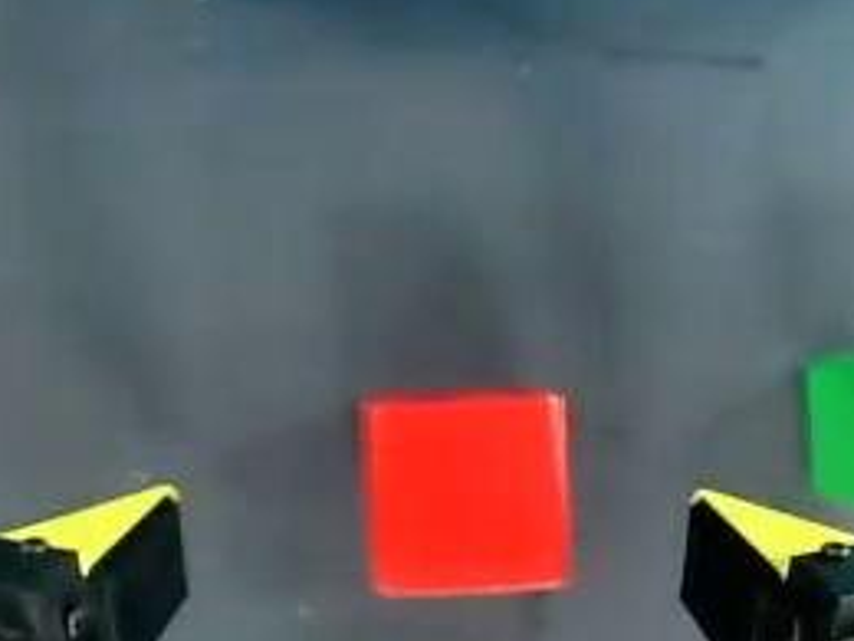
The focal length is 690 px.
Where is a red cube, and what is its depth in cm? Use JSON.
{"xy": [464, 478], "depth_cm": 9.7}
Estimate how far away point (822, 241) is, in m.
0.133
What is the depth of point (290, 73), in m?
0.135
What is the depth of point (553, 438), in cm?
9.9
